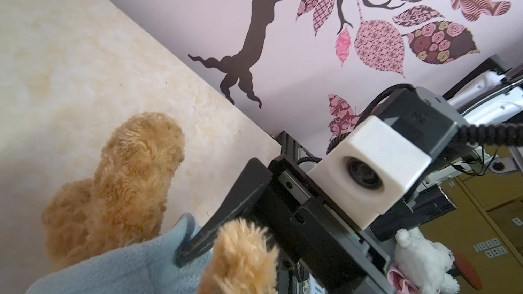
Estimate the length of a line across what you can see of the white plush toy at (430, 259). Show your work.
Physical span: about 11.6 cm
Edge pixels: (407, 278), (446, 247)
Apparent span = sqrt((446 - 407)^2 + (278 - 247)^2) = 50 px
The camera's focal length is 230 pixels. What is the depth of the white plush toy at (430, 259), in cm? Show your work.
Depth = focal length * physical span / apparent span = 230 * 11.6 / 50 = 53.4 cm
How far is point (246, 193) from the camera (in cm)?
15.7
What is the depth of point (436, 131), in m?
0.101
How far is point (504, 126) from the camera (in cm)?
11.2
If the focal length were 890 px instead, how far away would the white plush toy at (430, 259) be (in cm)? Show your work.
Depth = focal length * physical span / apparent span = 890 * 11.6 / 50 = 206.5 cm
